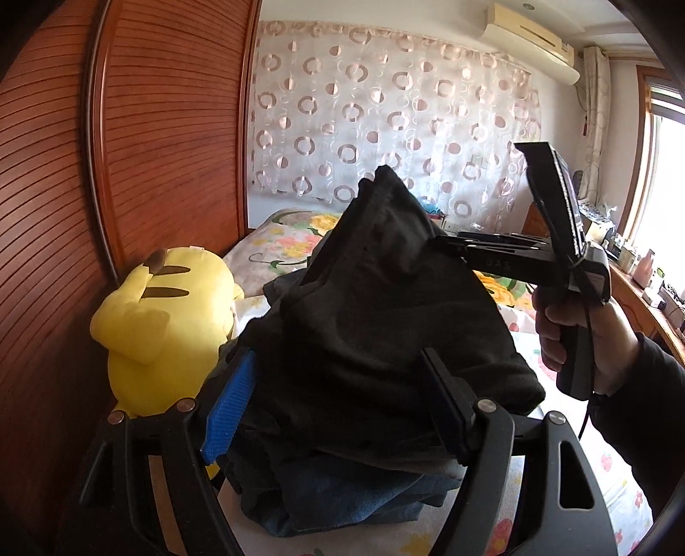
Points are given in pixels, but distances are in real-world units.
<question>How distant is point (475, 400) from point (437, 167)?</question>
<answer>1.98 m</answer>
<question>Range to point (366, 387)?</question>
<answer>0.10 m</answer>
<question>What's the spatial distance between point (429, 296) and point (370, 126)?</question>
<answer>1.81 m</answer>
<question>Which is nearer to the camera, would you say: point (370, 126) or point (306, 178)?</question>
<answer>Point (370, 126)</answer>
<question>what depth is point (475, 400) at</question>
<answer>0.07 m</answer>
